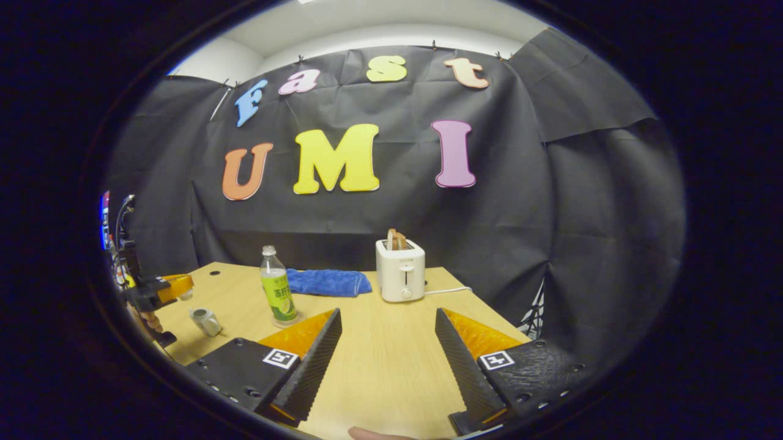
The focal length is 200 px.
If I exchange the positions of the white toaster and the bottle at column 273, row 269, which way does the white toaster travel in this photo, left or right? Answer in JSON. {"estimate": "left"}
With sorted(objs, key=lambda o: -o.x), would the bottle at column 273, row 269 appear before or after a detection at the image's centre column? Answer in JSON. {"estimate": "after"}
